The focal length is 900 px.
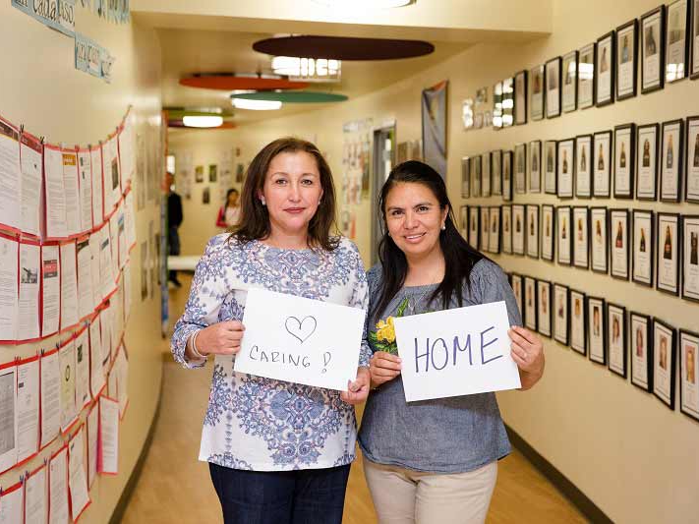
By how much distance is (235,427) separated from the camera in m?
2.18

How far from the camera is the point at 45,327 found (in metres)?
2.73

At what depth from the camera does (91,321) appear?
3.44 m

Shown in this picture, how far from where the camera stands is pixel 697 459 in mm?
3347

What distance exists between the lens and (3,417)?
2.34 metres

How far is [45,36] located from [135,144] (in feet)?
6.83

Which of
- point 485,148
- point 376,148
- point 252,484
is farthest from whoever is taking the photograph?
point 376,148

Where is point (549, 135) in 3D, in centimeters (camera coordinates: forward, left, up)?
(528, -118, 75)

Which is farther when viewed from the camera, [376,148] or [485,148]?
[376,148]

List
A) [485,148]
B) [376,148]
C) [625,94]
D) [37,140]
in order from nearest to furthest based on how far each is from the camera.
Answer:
[37,140], [625,94], [485,148], [376,148]

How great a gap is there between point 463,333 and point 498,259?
169 inches

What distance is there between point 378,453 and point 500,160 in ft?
13.7

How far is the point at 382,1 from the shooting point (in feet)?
12.9

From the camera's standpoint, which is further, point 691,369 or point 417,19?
point 417,19

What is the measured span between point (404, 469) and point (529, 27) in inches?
140

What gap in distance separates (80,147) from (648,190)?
230cm

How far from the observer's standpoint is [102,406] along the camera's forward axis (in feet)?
12.4

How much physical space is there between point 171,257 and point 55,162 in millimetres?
14568

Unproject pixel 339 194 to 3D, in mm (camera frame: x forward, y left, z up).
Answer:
(13299, 145, 1004)

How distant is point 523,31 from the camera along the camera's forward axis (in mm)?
5198

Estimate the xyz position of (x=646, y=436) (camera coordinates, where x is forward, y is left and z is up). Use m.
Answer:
(3.86, -1.28, -0.75)

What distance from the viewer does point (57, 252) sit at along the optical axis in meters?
2.85

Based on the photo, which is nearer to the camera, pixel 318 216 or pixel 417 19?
pixel 318 216
